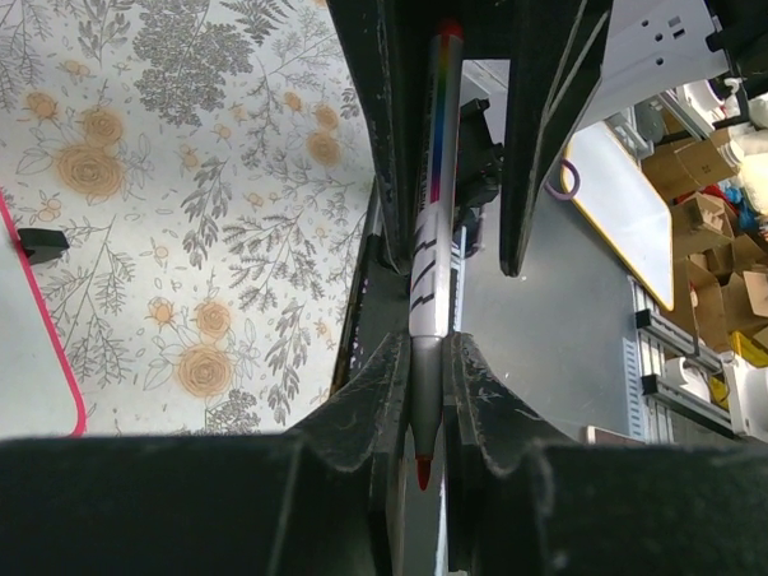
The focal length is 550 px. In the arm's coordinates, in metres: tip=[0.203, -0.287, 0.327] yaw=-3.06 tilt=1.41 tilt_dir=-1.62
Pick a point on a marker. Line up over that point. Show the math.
Marker: pixel (432, 221)
Going straight down, the gripper lands at: (134, 473)
Gap right in the image ≈ -0.013 m (as if seen from straight overhead; perspective puts the point's pixel right of the landing spot)
Gap up in the image ≈ 0.027 m
Image right, in the arm's axes = (cos(yaw), sin(yaw)) = (cos(-3.06), sin(-3.06)) = (-0.997, -0.082)
Image up, in the arm's axes = (-sin(yaw), cos(yaw)) = (0.082, -0.997)
Move = gap right × image right + gap up × image up = -0.013 × (-0.997, -0.082) + 0.027 × (0.082, -0.997) = (0.015, -0.026) m
New position = tip + move = (0.203, -0.287) + (0.015, -0.026) = (0.218, -0.313) m
Distance to move = √(0.015² + (-0.026)²) = 0.030 m
Lined up to begin with (within 0.02 m)? 0.030 ≥ 0.02, so no
